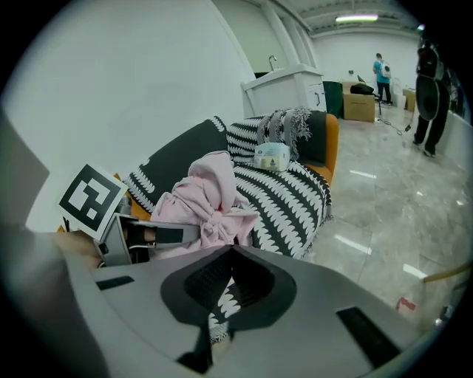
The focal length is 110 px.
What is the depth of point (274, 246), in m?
0.239
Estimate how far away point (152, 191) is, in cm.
46.6
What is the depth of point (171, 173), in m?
0.507
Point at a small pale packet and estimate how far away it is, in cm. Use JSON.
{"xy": [271, 157], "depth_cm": 36.7}
